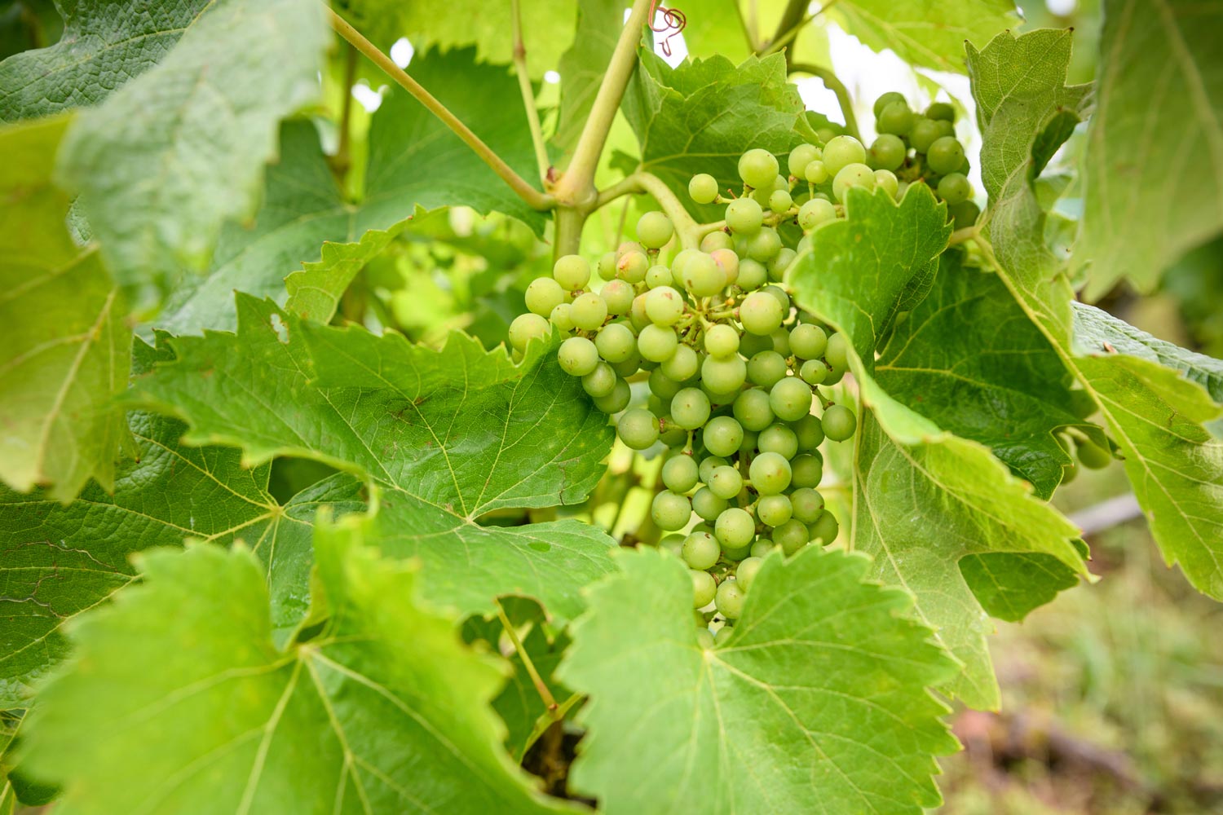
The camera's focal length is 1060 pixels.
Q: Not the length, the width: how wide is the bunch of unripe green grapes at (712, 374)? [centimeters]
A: Best guess: 9.5 cm.
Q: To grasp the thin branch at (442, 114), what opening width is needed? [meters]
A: 0.003 m
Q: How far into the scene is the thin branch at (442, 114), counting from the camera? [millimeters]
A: Somewhere near 329 mm.
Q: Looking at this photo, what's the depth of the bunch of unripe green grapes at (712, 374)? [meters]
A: 0.296 m from the camera.
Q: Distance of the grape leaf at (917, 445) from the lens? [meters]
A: Estimated at 0.289 m.
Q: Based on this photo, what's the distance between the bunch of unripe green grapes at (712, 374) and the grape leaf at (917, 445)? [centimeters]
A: It's about 5.9 cm.
